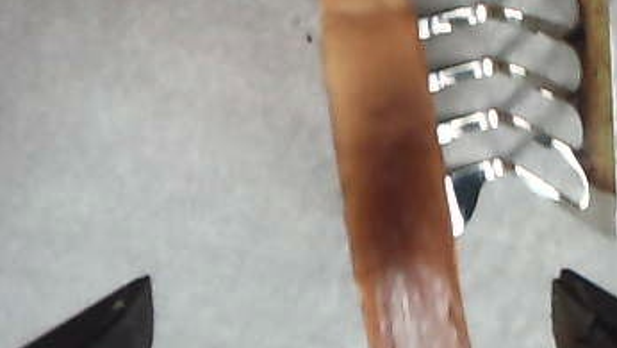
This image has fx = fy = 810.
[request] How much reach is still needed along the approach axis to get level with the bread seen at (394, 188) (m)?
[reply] 0.017 meters.
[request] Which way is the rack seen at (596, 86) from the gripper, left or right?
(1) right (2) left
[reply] 1
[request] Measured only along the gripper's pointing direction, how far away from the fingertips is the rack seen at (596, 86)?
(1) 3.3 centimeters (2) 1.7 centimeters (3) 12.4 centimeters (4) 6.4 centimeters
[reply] 3
